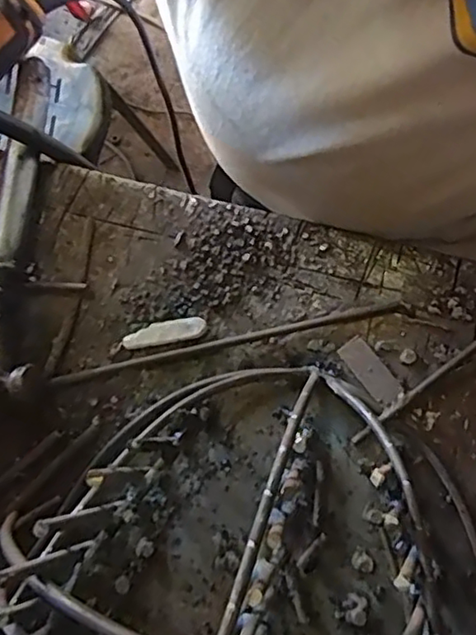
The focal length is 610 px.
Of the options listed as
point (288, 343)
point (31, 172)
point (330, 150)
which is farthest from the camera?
point (31, 172)

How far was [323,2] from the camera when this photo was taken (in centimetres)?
23.2

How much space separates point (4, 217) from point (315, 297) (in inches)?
7.63

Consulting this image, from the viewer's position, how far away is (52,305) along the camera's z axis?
1.261 feet

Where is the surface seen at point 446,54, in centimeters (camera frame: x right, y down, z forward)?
(7.4, -9.4, 19.9)

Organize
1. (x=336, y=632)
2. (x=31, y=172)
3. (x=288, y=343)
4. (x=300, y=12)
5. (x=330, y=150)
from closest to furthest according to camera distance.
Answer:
(x=300, y=12)
(x=330, y=150)
(x=336, y=632)
(x=288, y=343)
(x=31, y=172)

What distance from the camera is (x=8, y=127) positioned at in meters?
0.374

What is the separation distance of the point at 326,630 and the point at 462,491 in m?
0.094

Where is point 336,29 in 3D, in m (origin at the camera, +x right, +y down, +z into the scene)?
(0.041, -0.120, 0.236)

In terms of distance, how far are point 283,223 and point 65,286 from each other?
0.136 meters

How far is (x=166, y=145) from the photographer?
142.6 cm

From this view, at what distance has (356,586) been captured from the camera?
1.037 ft

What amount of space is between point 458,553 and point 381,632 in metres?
0.052

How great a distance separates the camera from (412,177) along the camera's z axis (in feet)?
0.940

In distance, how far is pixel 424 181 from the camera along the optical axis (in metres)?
0.288

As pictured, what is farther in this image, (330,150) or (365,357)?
(365,357)

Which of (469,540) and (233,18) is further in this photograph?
(469,540)

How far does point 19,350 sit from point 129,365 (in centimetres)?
6.8

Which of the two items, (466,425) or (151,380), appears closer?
(466,425)

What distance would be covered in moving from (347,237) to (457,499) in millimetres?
154

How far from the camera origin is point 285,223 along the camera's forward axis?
36.8 cm

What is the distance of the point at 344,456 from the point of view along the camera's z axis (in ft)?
1.089

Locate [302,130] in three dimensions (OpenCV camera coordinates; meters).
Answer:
(0.031, -0.090, 0.280)
